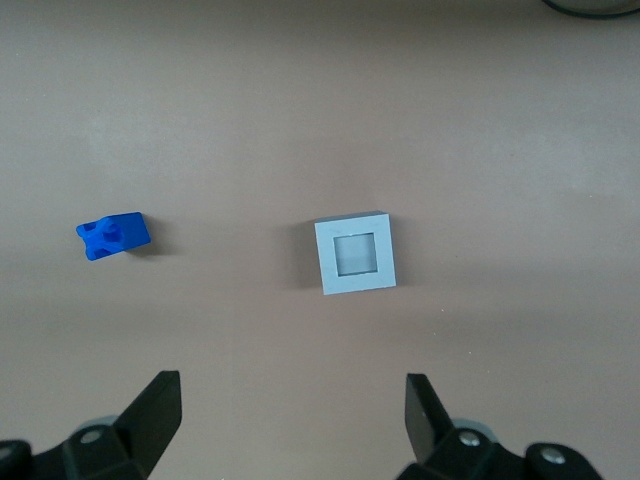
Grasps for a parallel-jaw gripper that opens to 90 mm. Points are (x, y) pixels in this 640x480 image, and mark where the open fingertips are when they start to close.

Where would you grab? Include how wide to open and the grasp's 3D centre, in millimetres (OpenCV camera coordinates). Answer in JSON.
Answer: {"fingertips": [[82, 215], [135, 258]], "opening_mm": 84, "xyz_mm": [-274, -4, 486]}

